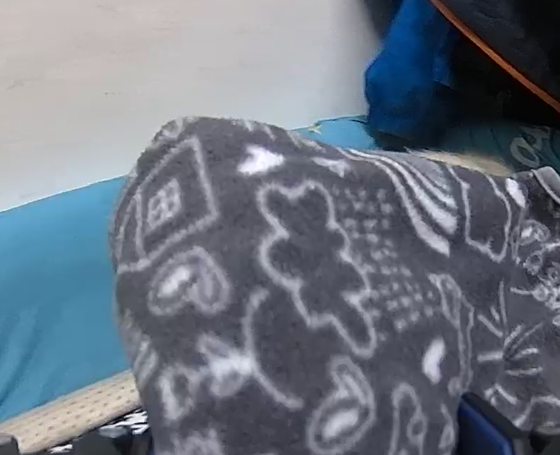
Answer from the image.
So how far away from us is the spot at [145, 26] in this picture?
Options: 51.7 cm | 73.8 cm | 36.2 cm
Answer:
51.7 cm
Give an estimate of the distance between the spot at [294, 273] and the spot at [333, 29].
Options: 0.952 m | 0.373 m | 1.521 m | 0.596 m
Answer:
0.596 m
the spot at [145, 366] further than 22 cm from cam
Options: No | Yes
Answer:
No
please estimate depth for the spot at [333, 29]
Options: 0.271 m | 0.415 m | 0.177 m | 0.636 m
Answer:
0.636 m
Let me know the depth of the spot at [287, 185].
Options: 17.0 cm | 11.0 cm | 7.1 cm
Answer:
11.0 cm
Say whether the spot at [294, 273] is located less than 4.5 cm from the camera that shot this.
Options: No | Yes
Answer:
No
